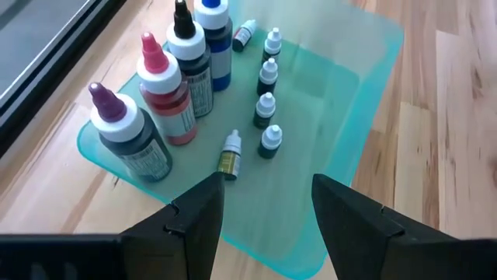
Input: Give me the side offset to the small food coloring bottle at column 230, row 159, measured from the fingertips.
A: right 0.029 metres
B: left 0.029 metres
Output: B
Input: Alignment to the blue-topped bottle at column 213, row 19, two components please: lateral and vertical.
A: left 0.040 metres, up 0.080 metres
B: right 0.040 metres, down 0.080 metres
C: right 0.040 metres, up 0.080 metres
D: left 0.040 metres, down 0.080 metres
Output: A
Input: Is the small food coloring bottle at column 230, row 159 beyond where the jaws end up after a 0.19 metres advance along their pointing direction?
A: No
B: Yes
Output: A
Input: Along the gripper's pointing direction, how far is the fingertip plane from the blue-topped bottle at column 213, row 19?
A: 0.269 metres
B: 0.124 metres
Output: B
